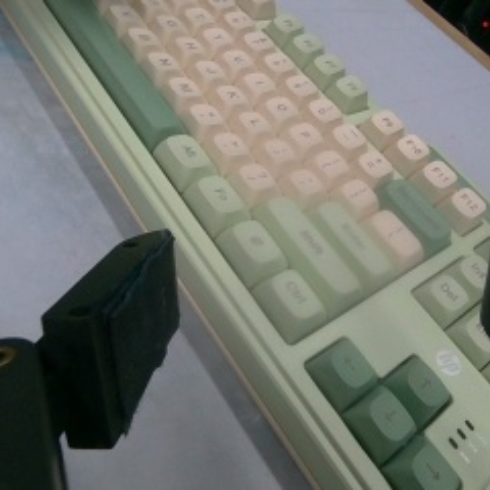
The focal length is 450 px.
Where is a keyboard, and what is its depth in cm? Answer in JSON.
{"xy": [333, 225], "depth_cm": 17.4}
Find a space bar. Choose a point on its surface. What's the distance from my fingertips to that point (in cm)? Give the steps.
Where the fingertips would meet: pixel (330, 270), depth ≈ 11.2 cm
Space bar: pixel (143, 107), depth ≈ 17.9 cm
Forward = object depth − fingertip depth = 17.9 − 11.2 = 6.7 cm
Right of the fingertips ≈ -7.0 cm
Down from the fingertips ≈ -6.2 cm
Straight-line distance = √(forward² + right² + down²) = √(6.7² + (-7.0)² + (-6.2)²) = 11.5 cm
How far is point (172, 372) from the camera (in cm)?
14.7
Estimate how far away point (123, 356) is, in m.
0.071
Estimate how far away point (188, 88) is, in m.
0.196
